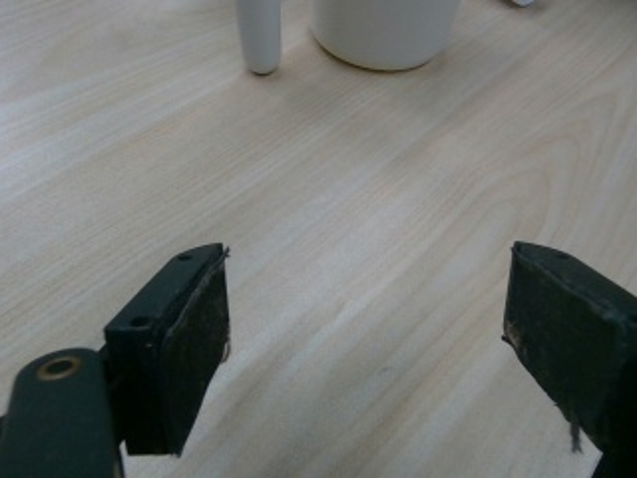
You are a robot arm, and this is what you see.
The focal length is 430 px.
How far is the mug at (x=385, y=30) from where the picture was taken? In centimetres, please. -> 18.8 cm
How far from the camera would you say the surface at (x=212, y=216) is? In centimetres, please. -> 15.4 cm
I need to know: is the surface at (x=245, y=90) nearer the camera than the surface at (x=327, y=353) is? -> no
how far between the surface at (x=480, y=413) and the mug at (x=385, y=30)
In centimetres, please. -> 15.7 cm
